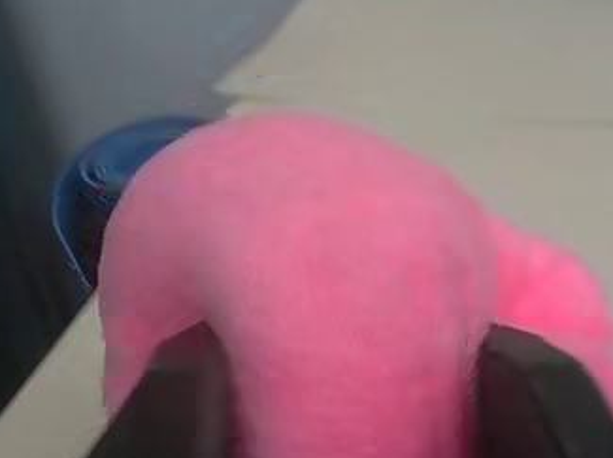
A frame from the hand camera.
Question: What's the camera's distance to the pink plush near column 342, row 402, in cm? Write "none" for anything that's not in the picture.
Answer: 7.5 cm

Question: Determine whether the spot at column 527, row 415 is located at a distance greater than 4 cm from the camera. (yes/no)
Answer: Yes

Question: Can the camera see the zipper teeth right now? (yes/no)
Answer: No

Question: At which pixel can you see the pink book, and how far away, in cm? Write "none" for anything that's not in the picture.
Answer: none

